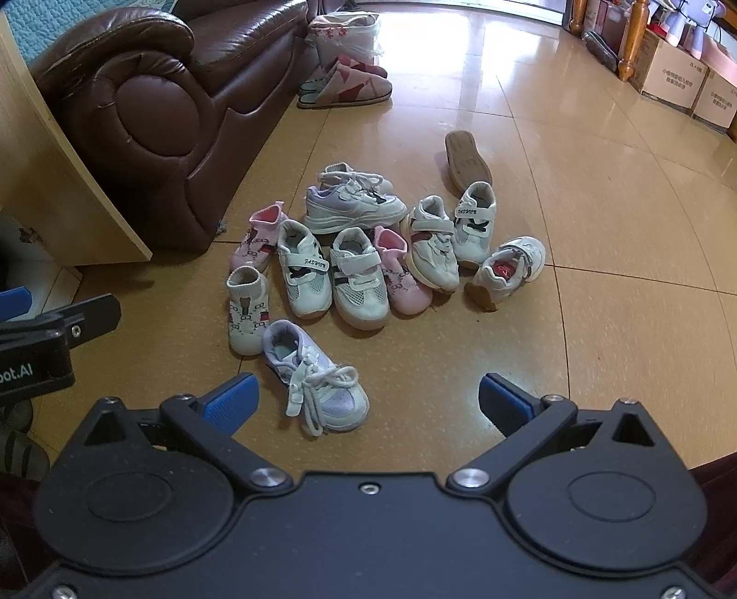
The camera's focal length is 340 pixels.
Question: I need to know: is the point at (107, 106) over 100 millimetres from the camera? (Y/N)
Answer: Y

Question: What distance is the point at (170, 366) from the camera at (millimeters)?
Answer: It's roughly 498 millimetres from the lens.

Question: Which is the closer of the two, the point at (250, 103) or the point at (185, 325)?
Answer: It looks like the point at (185, 325) is nearer.

Question: Tell me: the point at (386, 211) or the point at (308, 23), which is nearer the camera?
Answer: The point at (386, 211) is closer to the camera.

Question: Distance of the point at (594, 311) from the lens (millimeters)?
Answer: Its depth is about 499 millimetres.

